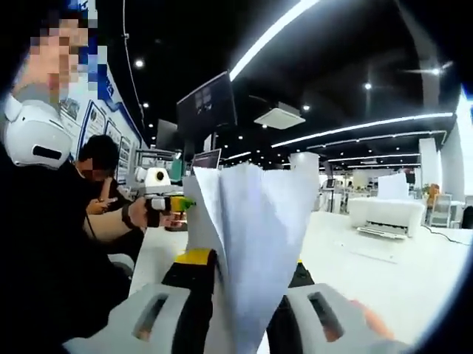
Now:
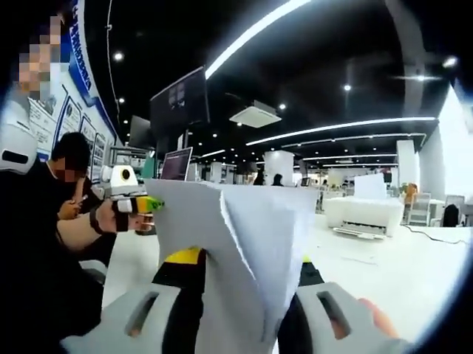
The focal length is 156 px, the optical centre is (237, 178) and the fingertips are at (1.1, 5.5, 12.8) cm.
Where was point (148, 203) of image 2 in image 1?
[180, 203]
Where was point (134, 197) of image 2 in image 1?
[168, 196]
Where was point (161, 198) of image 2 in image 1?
[193, 198]
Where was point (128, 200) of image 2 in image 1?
[162, 199]
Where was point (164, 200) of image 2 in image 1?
[195, 200]
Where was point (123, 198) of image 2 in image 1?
[157, 197]
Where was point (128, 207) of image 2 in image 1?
[161, 205]
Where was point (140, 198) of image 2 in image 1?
[174, 197]
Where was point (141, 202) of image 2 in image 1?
[174, 201]
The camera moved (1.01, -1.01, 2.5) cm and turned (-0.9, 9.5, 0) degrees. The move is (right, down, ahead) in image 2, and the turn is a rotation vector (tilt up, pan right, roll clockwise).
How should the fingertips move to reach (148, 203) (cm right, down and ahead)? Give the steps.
Match in image 1: (180, 203)
Lens distortion: too large to triangulate
Depth by eye ~ 22.7 cm
Right of the camera ~ -14.8 cm
Down from the camera ~ 4.2 cm
From the fingertips = (right, down, depth) - fingertips = (-14.8, 4.2, 22.7) - (1.1, 5.5, 12.8) = (-15.9, -1.3, 9.9) cm
Would closing now pinch that exact spot? no
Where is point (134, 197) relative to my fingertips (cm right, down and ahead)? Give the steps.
Match in image 1: (168, 196)
Lens distortion: too large to triangulate
Depth by eye ~ 23.8 cm
Right of the camera ~ -18.6 cm
Down from the camera ~ 3.3 cm
From the fingertips = (right, down, depth) - fingertips = (-18.6, 3.3, 23.8) - (1.1, 5.5, 12.8) = (-19.7, -2.2, 11.0) cm
Would closing now pinch that exact spot? no
